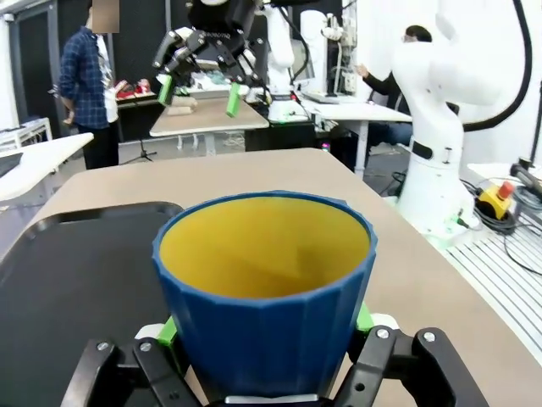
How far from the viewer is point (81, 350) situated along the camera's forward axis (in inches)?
8.27

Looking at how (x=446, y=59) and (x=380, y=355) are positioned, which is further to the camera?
(x=446, y=59)

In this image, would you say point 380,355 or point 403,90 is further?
point 403,90

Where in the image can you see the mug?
(264, 289)

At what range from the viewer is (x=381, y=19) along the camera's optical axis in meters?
3.49

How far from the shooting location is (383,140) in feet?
7.02

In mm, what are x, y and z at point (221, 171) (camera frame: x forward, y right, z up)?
(579, -93, 71)

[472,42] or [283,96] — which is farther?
[283,96]

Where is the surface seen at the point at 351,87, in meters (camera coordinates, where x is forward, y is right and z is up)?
(4.685, 1.334, 2.000)

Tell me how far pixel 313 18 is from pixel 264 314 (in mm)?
3473

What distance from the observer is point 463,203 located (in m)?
0.60

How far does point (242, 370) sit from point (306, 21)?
138.17 inches

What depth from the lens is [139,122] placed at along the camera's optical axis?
4.15 meters

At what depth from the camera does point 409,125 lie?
6.833 ft

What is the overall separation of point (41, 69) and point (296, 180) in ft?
16.90

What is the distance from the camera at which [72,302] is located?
26.1 cm

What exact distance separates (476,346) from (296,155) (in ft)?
1.74

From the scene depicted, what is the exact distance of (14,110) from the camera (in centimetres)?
350.9
